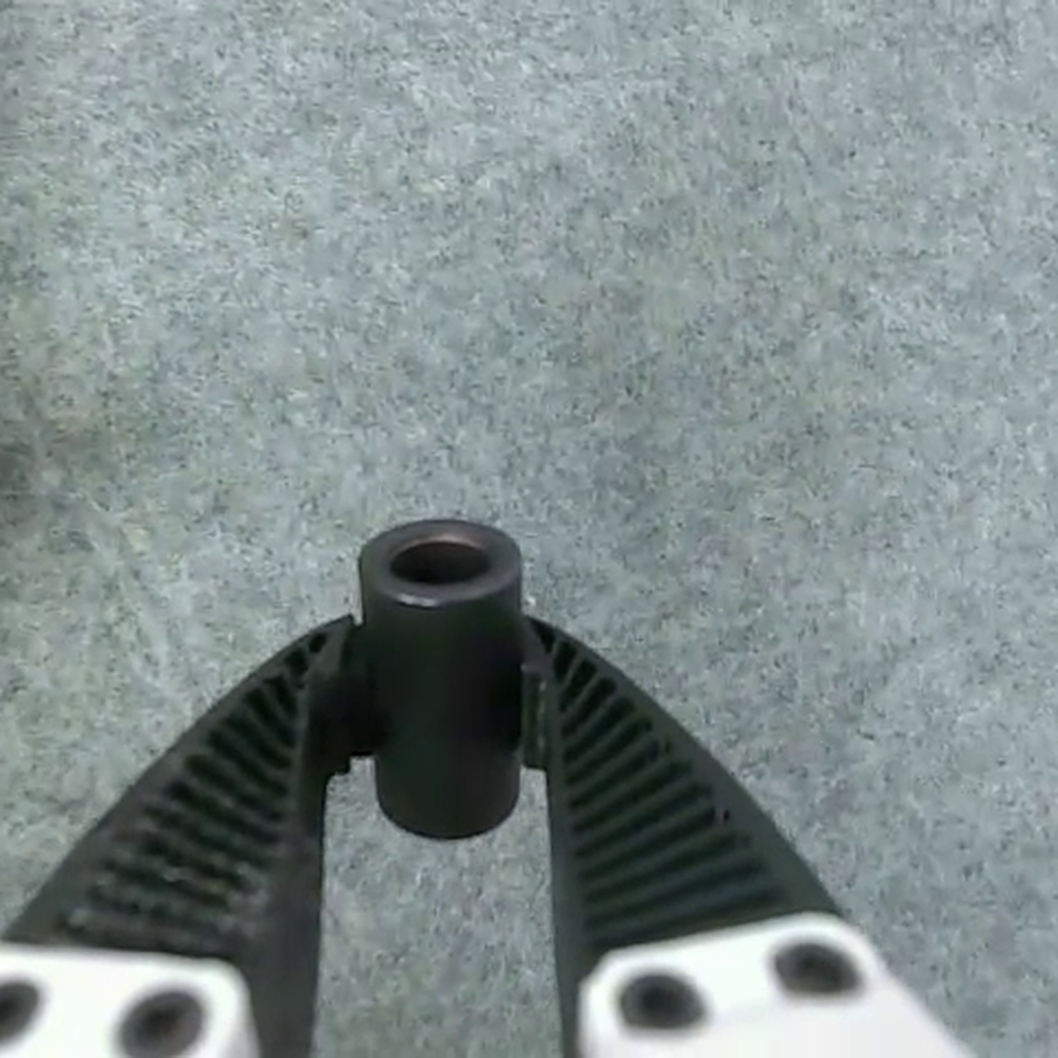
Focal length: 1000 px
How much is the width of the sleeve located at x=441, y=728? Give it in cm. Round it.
2cm or so.

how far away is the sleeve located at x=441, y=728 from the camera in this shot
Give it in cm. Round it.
Close to 13cm.

